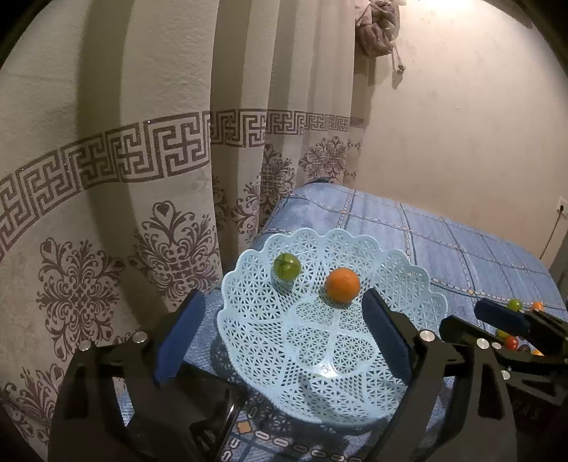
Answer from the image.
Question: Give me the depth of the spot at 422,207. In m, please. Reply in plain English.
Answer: The distance from the camera to the spot at 422,207 is 1.005m.

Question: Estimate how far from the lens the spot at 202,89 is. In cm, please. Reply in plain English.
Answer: Seen from the camera, the spot at 202,89 lies at a depth of 14.2cm.

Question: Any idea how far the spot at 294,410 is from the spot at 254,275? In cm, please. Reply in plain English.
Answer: distance from the spot at 294,410 to the spot at 254,275 is roughly 13.3cm

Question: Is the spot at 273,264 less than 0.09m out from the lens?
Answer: No.

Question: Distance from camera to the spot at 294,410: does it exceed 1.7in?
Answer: Yes.

